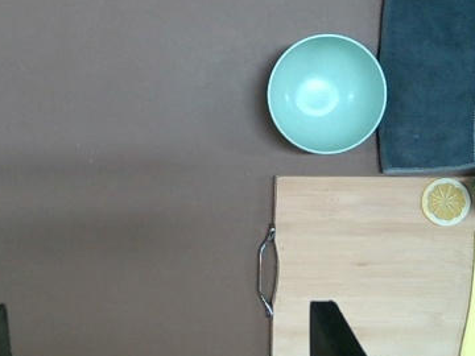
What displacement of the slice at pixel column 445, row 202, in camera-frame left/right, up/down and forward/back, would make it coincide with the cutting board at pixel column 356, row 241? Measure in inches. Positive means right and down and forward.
-4.1, 1.9, 0.2

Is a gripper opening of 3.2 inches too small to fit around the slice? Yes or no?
No

